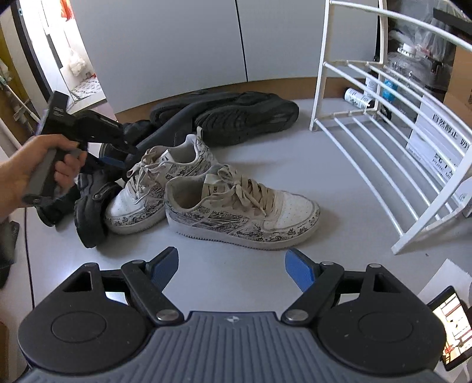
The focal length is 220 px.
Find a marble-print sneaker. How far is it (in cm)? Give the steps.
Pixel: (220, 205)
Edges: (165, 194), (318, 219)
Size in pixels = sqrt((318 - 165)**2 + (219 - 194)**2) = 155 px
Actual size ~ 26.9 cm
Distance from the camera = focal length * actual size / size in pixels = 220 * 26.9 / 155 = 38.2 cm
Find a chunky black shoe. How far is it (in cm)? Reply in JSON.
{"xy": [256, 113], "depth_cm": 53.1}
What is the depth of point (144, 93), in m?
0.630
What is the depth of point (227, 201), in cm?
34.6
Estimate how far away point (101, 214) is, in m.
0.426
